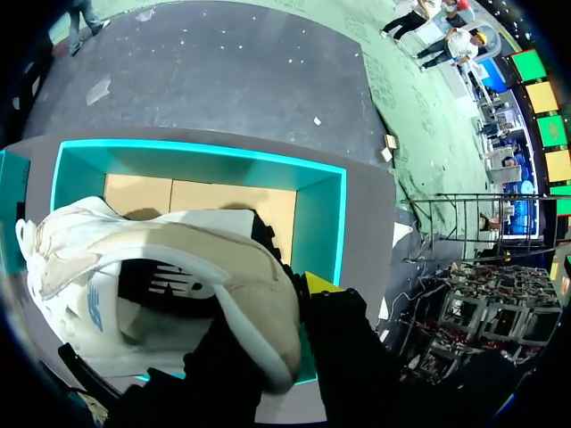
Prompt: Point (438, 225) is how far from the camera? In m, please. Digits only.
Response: 1.83

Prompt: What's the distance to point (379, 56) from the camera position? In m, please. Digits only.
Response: 1.69

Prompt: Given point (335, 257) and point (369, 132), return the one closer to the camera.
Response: point (335, 257)

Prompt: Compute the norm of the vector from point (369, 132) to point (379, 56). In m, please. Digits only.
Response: 1.42

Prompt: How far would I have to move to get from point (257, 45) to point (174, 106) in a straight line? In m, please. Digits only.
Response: 0.87

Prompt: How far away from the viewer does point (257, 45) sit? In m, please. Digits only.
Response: 1.14

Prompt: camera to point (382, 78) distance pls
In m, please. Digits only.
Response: 1.61

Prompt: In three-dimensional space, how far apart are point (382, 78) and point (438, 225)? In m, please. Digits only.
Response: 1.88

